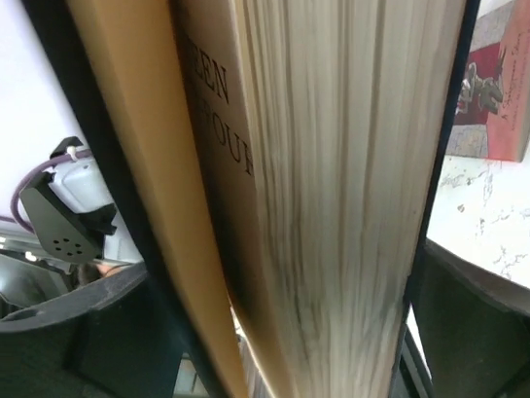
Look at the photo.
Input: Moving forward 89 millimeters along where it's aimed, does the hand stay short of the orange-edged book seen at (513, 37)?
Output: yes
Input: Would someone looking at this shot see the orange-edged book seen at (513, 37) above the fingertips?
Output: yes
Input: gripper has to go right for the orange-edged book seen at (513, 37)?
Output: yes
